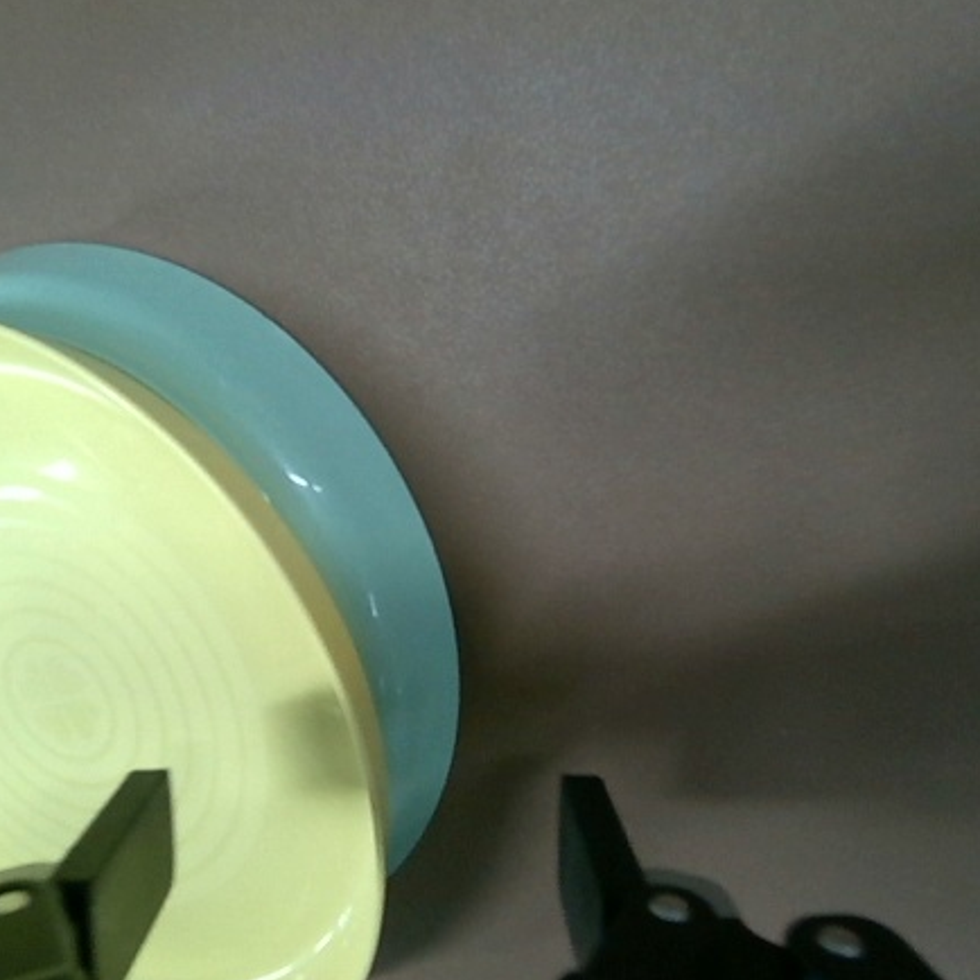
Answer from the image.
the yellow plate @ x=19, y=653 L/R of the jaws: left
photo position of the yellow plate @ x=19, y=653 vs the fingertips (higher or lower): higher
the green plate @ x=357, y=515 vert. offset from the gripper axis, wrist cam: 55 mm up
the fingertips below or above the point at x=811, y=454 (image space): below
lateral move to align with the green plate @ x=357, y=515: 3 mm to the left
